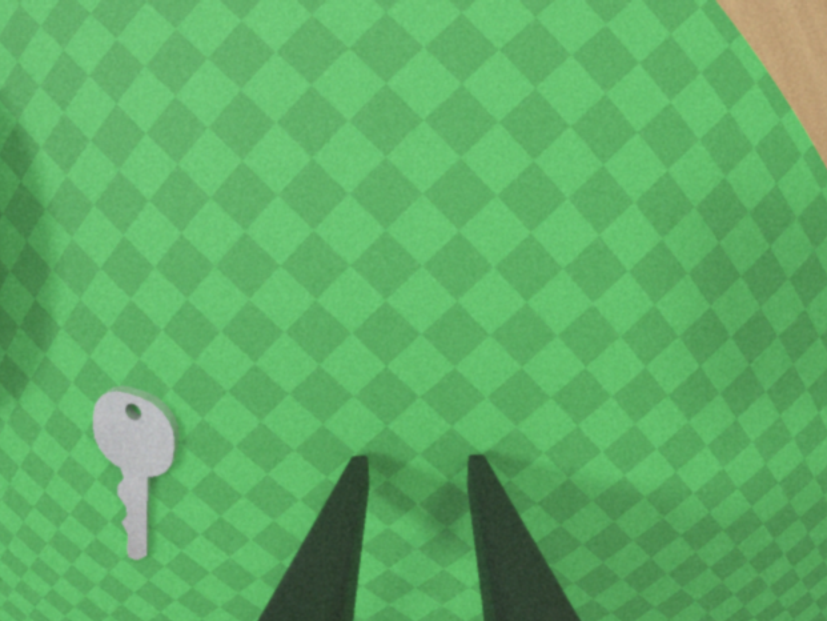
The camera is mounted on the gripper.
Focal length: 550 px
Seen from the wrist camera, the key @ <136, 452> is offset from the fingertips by 6 cm to the left.
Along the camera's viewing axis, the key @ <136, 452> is 11 cm out.
